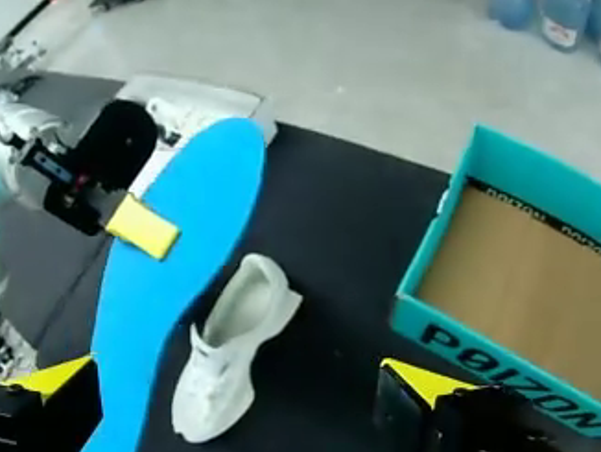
depth at point (13,19): 3.16 m
3D dist point (314,28) to point (244,216): 2.28 m
camera depth of point (153,307): 0.21 m
point (314,28) vs point (185,23) farther: point (185,23)
camera-to-point (343,113) distance: 1.79 m
